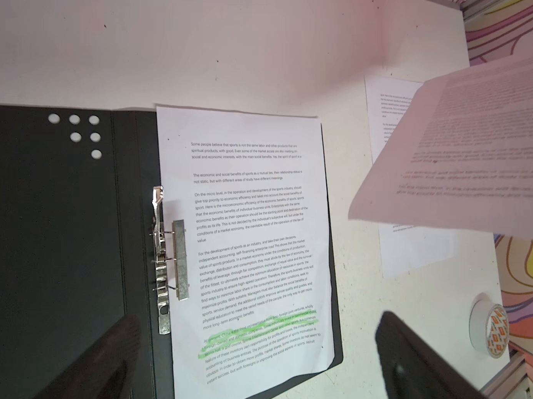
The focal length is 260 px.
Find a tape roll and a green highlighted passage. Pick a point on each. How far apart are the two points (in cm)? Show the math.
Tape roll: at (489, 321), depth: about 47.2 cm
Green highlighted passage: at (227, 337), depth: about 27.9 cm
Gap in the image plane: about 46.5 cm
Depth gap = 47.2 - 27.9 = 19.3 cm
Total distance = sqrt(gap in the image plane^2 + depth gap^2) = sqrt(46.5^2 + 19.3^2) = 50.3 cm
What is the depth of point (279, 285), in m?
0.310
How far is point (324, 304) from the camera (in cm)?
33.7
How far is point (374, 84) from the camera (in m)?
0.413
